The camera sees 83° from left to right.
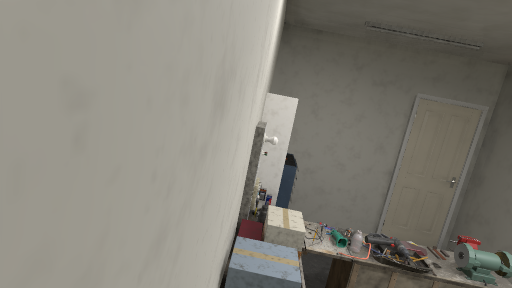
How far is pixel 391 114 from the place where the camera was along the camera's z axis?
3894 mm

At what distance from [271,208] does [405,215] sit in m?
3.10

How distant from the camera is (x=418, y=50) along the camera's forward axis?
12.248 feet

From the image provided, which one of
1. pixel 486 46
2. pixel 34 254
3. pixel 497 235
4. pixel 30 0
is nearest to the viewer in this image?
pixel 30 0

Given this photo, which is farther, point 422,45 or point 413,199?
point 413,199

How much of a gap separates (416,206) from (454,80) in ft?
5.66

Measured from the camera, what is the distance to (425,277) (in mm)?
1808

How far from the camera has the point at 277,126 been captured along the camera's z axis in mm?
2527

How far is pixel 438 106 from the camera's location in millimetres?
3734

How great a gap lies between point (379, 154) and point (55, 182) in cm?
426.7

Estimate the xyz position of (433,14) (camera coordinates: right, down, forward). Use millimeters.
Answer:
(1494, -1090, 2460)

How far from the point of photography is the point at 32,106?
0.316 feet

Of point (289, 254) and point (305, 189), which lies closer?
point (289, 254)

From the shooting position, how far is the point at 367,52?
3779 mm

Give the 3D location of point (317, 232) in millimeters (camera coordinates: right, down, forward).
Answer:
(443, 637, 2104)

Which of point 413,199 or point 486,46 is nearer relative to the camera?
point 486,46

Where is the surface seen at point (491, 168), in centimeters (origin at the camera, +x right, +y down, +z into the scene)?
(293.0, 30.5, 363.6)

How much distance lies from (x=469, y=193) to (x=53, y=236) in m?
4.85

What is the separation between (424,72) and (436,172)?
132.7 cm

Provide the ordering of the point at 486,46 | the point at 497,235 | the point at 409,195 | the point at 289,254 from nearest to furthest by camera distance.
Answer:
1. the point at 289,254
2. the point at 486,46
3. the point at 497,235
4. the point at 409,195

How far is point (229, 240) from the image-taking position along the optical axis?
1404 mm

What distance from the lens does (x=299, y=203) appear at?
419.6 cm

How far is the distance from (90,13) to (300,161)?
404.3cm
